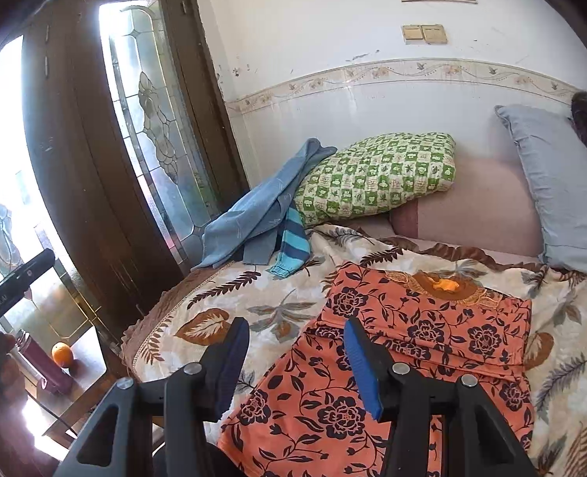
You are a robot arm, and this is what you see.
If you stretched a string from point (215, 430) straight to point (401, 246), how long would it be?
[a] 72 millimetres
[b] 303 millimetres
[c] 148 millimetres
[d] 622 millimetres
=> [d]
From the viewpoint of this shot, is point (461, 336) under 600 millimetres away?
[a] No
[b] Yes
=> [b]
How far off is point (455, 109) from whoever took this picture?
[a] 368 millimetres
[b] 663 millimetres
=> [b]
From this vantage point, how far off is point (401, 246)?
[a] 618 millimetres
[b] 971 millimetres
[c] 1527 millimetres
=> [a]
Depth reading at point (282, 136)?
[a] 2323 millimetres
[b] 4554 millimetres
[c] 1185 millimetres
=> [c]
